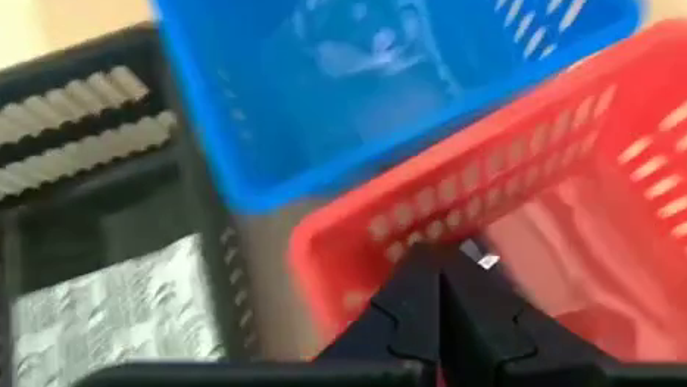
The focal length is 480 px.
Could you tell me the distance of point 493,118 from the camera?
9.7 cm

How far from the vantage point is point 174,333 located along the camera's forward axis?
168mm

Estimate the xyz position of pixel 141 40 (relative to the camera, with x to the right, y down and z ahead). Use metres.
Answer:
(-0.060, -0.046, 0.148)

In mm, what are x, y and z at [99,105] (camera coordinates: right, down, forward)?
(-80, -29, 165)

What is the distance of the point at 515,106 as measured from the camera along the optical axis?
9.7 cm

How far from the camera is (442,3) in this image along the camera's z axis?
180mm

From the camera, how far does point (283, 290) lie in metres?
0.17

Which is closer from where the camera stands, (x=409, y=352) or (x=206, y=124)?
(x=409, y=352)

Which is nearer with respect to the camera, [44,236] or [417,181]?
[417,181]

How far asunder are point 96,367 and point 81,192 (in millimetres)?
64

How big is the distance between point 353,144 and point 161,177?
2.91 inches

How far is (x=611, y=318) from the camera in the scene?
0.14m

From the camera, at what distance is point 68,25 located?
8.51 inches

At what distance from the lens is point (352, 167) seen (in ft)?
0.37

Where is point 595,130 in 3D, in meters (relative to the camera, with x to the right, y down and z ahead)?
(0.069, -0.017, 0.124)

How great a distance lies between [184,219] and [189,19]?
0.233 ft

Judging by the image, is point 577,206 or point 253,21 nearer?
point 577,206

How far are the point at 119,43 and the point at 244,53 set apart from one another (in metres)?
0.05

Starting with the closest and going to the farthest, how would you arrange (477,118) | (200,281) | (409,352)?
(409,352)
(477,118)
(200,281)

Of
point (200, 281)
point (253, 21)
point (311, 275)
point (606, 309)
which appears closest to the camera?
point (311, 275)

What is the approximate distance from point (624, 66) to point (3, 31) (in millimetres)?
247

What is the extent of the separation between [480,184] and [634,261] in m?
0.07

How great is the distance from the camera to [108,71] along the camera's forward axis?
0.508ft
